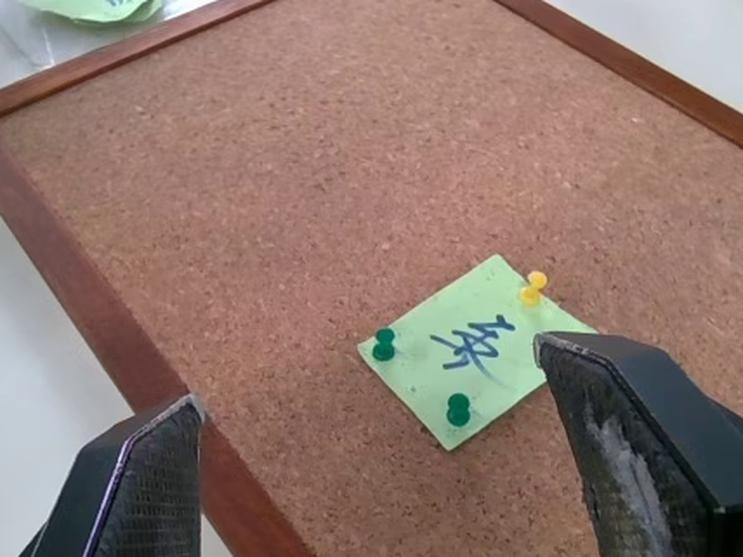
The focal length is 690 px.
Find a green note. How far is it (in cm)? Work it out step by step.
Pixel: (466, 340)
Opposite edges: (433, 296), (525, 396)
Span in the image = sqrt((525 - 433)^2 + (396 - 296)^2) = 136 px
Physical span: about 5.0 cm
Distance = focal length * physical span / span in the image = 690 * 5.0 / 136 = 25.4 cm
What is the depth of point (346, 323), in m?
0.252
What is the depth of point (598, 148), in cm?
31.0
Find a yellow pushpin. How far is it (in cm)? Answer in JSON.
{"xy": [532, 295], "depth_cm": 25.9}
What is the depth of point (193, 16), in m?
0.359
